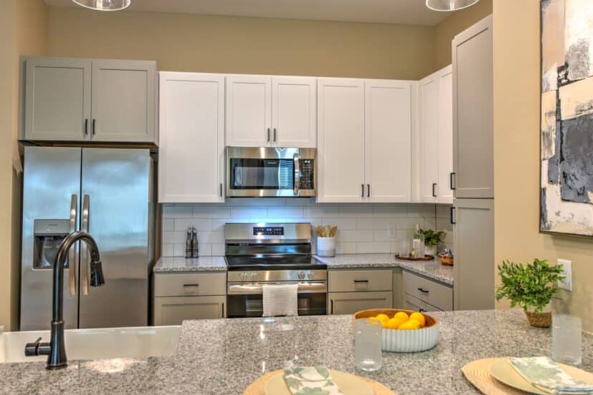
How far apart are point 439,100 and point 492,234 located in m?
1.54

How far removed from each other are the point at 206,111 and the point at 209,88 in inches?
6.8

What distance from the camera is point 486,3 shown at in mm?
3635

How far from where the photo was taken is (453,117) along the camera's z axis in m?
2.82

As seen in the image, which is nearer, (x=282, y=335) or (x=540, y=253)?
(x=282, y=335)

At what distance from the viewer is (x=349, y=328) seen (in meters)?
1.76

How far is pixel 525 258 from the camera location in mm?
2084

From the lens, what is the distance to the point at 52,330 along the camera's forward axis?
1318mm

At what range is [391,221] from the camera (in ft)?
14.2

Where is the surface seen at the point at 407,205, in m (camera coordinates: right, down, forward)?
(0.96, 0.07, 4.36)

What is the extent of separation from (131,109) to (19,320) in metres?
1.62

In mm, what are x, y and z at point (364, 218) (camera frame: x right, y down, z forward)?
(578, 181, 4280)

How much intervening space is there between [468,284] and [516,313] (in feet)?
2.12

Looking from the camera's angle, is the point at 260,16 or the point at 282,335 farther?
the point at 260,16

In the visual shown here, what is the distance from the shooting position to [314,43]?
167 inches

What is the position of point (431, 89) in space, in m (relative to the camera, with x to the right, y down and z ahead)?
(1.02, -0.82, 3.80)

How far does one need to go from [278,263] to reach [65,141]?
5.70ft

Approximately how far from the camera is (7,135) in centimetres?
320

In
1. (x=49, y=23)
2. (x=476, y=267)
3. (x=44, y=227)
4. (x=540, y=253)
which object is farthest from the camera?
(x=49, y=23)

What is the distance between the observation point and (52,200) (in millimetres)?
3195

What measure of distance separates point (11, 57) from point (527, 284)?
3.28 metres

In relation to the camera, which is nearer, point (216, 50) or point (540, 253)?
point (540, 253)

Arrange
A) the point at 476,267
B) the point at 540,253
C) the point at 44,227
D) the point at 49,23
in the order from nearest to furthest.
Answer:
1. the point at 540,253
2. the point at 476,267
3. the point at 44,227
4. the point at 49,23
